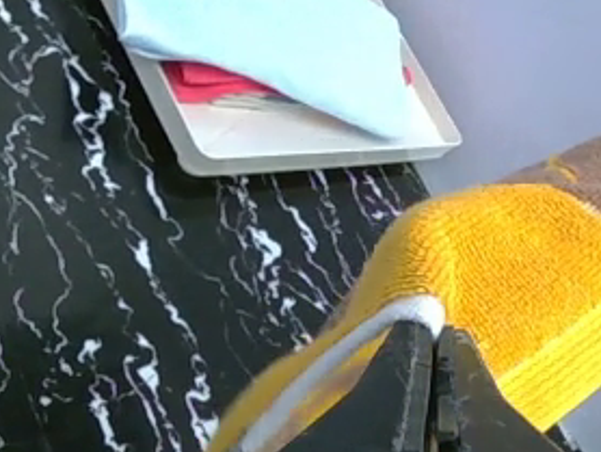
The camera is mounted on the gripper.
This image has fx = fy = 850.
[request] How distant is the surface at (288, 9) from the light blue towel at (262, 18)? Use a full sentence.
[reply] In the real scene, the light blue towel at (262, 18) and the surface at (288, 9) are separated by 4.4 centimetres, point to point.
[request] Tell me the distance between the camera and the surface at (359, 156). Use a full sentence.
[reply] The surface at (359, 156) lies at roughly 90.9 centimetres from the camera.
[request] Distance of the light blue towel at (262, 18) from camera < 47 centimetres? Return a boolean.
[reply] False
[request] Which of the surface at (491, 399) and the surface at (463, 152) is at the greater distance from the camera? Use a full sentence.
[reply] Of the two, the surface at (491, 399) and the surface at (463, 152), the farther is the surface at (463, 152).
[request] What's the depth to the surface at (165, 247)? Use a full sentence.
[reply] The surface at (165, 247) has a depth from the camera of 74.7 centimetres.
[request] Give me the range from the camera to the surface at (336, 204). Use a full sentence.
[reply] The depth of the surface at (336, 204) is 89.2 centimetres.
